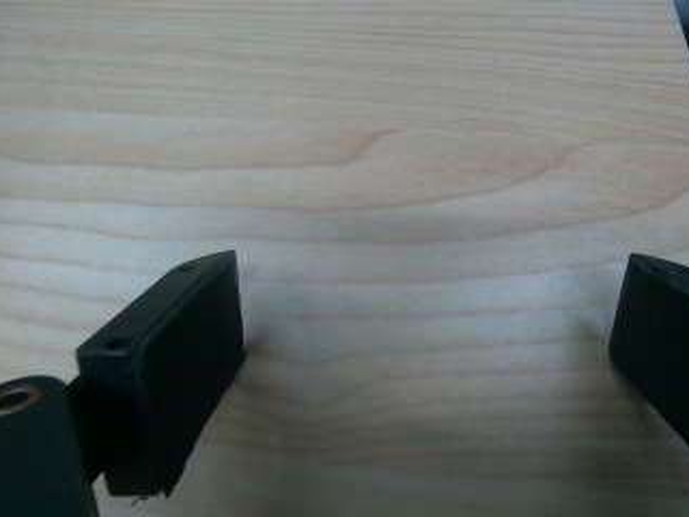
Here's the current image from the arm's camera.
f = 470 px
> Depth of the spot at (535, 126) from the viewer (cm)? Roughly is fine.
13 cm.
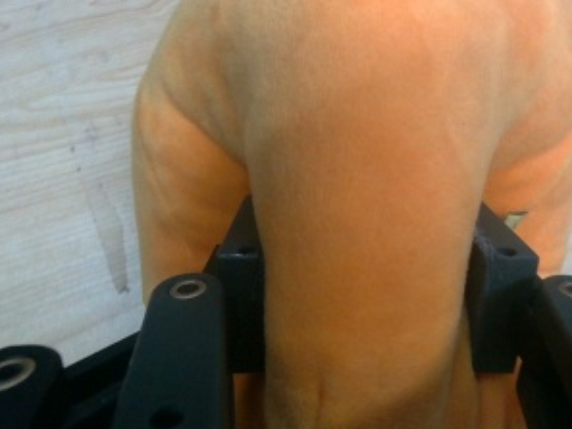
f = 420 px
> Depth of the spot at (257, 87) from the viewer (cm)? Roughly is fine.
7 cm.
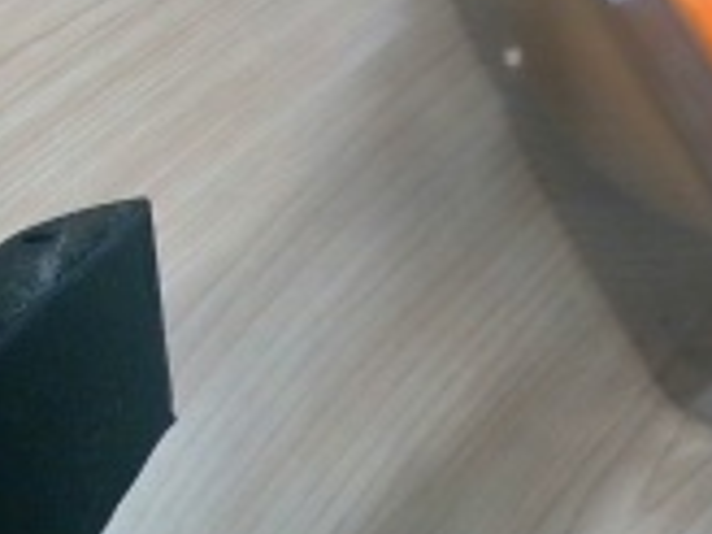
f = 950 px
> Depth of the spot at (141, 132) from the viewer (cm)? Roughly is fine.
28 cm.
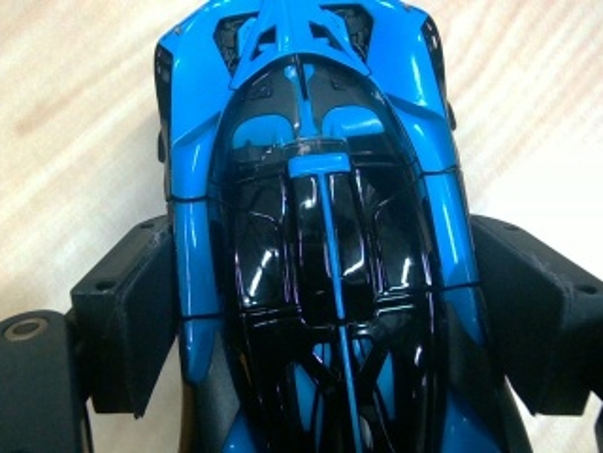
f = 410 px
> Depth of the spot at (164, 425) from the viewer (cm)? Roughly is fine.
14 cm.
